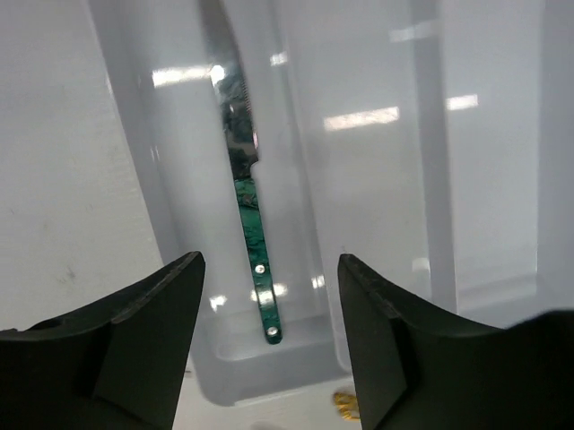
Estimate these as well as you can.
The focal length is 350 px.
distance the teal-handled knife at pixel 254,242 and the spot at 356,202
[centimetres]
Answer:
About 6.8 centimetres apart.
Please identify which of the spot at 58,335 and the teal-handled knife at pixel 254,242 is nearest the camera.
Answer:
I'd say the spot at 58,335.
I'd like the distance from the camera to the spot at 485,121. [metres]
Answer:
I'd say 0.215 metres.
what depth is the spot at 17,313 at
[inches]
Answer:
Approximately 8.9 inches.
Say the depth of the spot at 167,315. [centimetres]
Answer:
Around 10.5 centimetres.
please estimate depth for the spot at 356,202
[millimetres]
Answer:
That's 219 millimetres.
